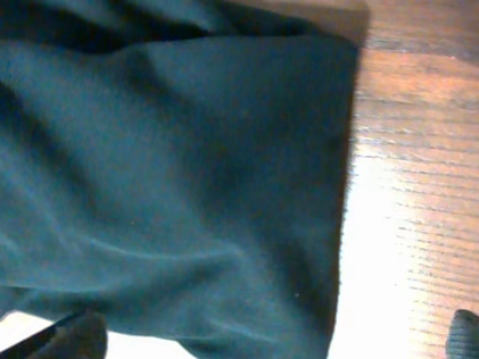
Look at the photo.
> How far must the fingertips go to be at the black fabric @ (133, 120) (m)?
0.086
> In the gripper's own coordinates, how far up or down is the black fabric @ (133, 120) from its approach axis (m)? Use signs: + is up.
0.044
